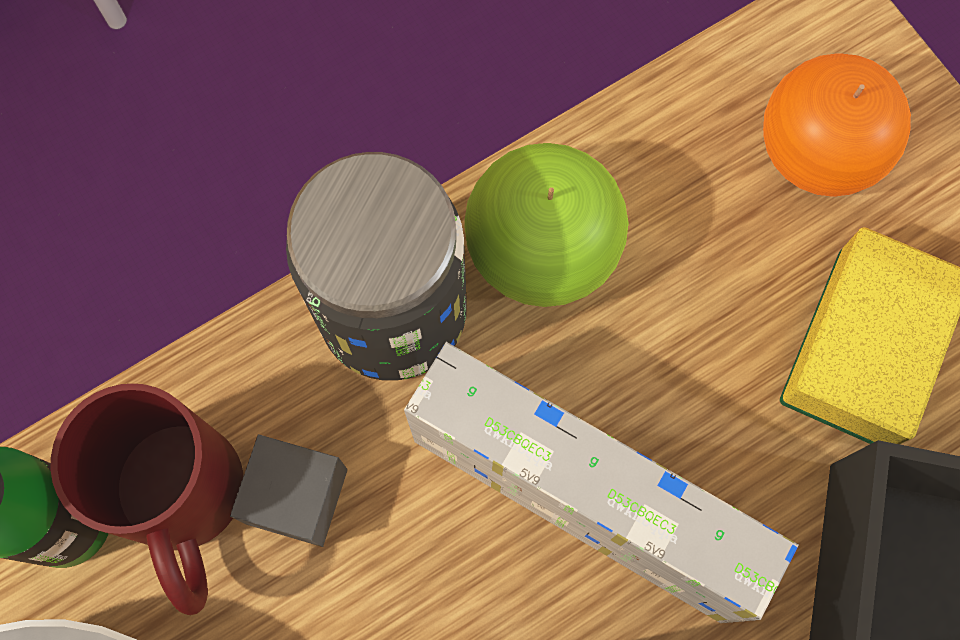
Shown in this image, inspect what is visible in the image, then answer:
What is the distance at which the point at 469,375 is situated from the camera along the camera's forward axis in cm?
52.5

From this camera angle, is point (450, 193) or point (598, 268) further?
point (450, 193)

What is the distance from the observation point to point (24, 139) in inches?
66.09

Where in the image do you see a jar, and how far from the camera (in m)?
(379, 263), 0.497 m

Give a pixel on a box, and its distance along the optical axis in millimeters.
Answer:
(598, 489), 511 millimeters

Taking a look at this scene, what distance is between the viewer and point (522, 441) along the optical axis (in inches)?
20.34

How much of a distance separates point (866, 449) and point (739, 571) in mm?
94

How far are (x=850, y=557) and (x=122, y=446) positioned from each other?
0.356 m

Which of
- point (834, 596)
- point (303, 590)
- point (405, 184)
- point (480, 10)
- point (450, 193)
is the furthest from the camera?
point (480, 10)

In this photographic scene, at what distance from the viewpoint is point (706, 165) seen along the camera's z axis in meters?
0.647

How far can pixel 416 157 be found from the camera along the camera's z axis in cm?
167.0

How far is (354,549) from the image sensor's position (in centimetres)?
59.1

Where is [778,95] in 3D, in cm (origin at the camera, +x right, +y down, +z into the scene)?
(15.5, -11.6, 60.5)

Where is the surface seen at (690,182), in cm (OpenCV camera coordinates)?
(11.6, -7.6, 64.4)

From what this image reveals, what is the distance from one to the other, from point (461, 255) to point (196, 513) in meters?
0.169

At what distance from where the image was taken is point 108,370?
158.7cm

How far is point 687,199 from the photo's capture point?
642mm

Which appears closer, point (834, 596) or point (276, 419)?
point (834, 596)

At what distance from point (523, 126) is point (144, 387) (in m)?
1.224
